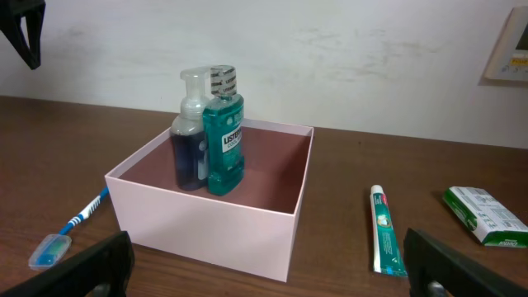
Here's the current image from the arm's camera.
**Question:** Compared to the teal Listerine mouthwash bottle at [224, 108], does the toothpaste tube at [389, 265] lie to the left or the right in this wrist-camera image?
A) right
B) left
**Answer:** A)

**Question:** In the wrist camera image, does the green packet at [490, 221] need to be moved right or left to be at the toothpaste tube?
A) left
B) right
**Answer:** A)

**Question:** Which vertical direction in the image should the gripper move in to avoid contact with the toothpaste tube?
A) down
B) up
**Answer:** B)

